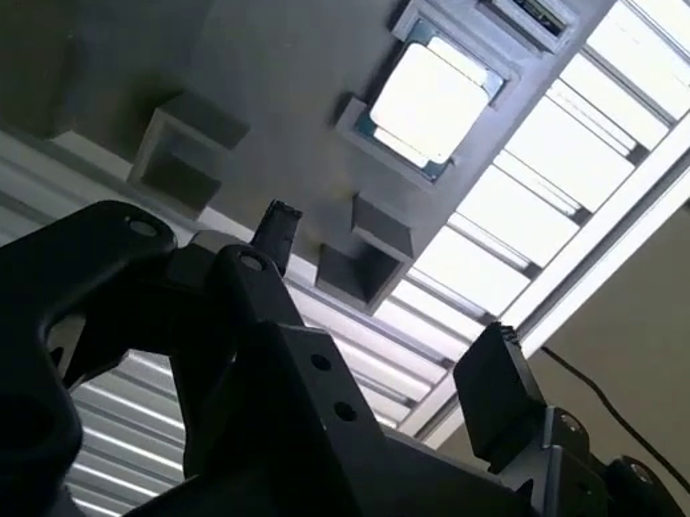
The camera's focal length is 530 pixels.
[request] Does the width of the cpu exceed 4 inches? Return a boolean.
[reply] false
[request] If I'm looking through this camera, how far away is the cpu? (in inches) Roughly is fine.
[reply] 9 inches
